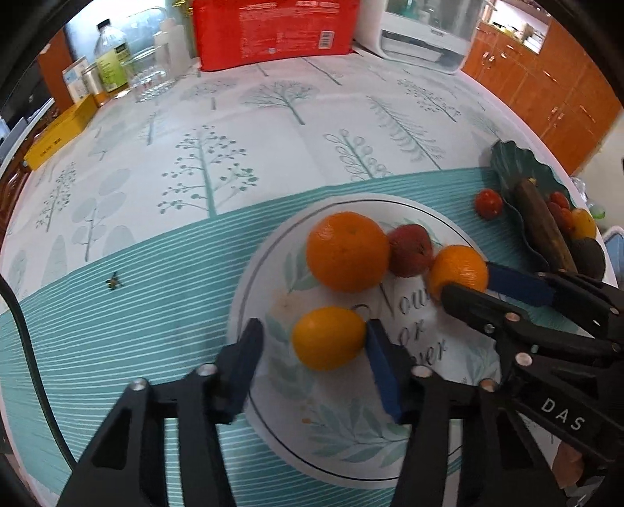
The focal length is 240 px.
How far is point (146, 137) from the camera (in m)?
0.201
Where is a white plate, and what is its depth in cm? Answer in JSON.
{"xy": [326, 423], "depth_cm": 11.1}
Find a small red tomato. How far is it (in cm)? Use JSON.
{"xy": [488, 203], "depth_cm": 16.0}
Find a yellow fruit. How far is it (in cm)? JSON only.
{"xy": [328, 337], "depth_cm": 10.5}
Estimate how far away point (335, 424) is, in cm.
11.0
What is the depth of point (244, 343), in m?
0.095
